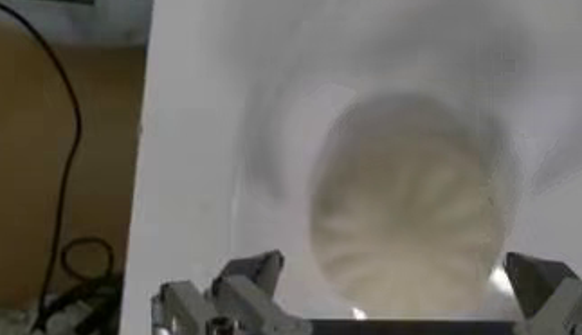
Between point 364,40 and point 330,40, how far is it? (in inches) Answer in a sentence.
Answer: The segment joining point 330,40 and point 364,40 has a length of 0.6 in.
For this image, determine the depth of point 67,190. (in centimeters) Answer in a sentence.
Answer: The camera is separated from point 67,190 by 108.5 cm.
